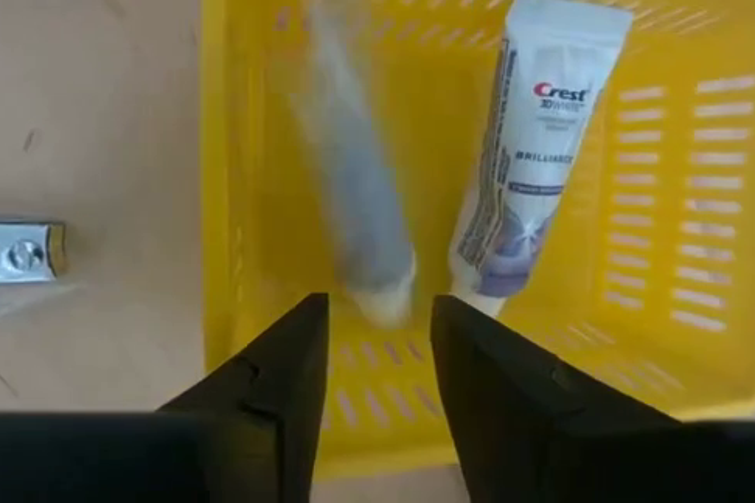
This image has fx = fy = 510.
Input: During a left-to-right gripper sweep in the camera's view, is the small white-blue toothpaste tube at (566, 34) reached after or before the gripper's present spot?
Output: after
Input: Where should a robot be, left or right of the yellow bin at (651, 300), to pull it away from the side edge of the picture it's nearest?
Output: left
